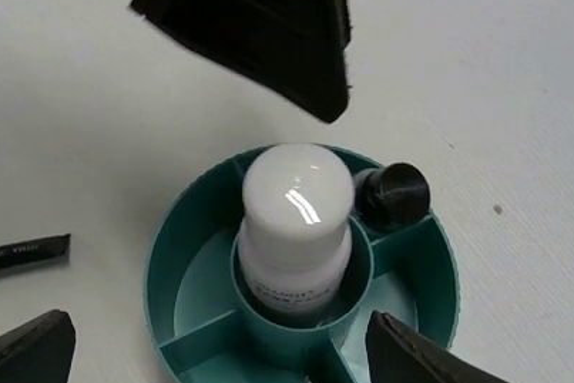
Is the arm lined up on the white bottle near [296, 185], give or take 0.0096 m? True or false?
false
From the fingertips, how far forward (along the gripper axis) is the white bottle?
about 0.050 m
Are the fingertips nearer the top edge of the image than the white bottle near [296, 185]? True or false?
false
